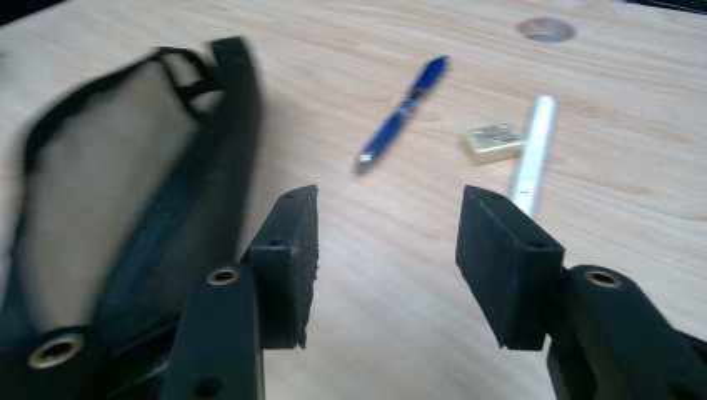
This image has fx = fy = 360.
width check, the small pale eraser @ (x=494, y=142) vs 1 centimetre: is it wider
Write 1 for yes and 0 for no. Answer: 1
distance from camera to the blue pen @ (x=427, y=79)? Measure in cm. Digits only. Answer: 28.1
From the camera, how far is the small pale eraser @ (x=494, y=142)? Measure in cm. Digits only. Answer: 22.6
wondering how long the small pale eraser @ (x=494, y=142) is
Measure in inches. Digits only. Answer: 1.3
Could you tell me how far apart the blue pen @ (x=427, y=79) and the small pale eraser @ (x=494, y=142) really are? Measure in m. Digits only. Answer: 0.085
